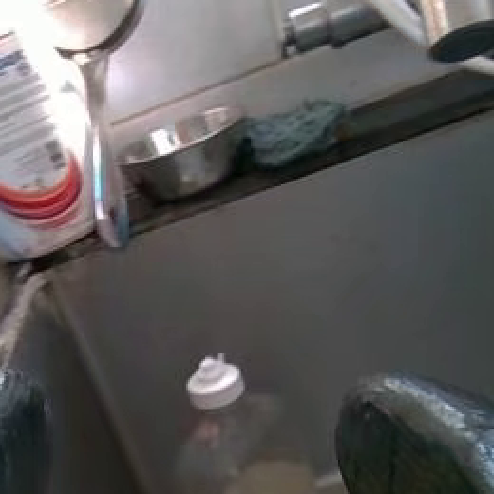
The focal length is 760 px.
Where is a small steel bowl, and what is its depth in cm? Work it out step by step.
Pixel: (189, 154)
Opposite edges: (130, 179), (243, 135)
Span in the image = √((243 - 130)² + (179 - 135)²) = 121 px
Actual span ≈ 7.3 cm
Distance = focal length · actual span / span in the image = 760 · 7.3 / 121 = 45.9 cm
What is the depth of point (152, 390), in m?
0.51
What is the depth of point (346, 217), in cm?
45.5
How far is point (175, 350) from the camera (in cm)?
49.8
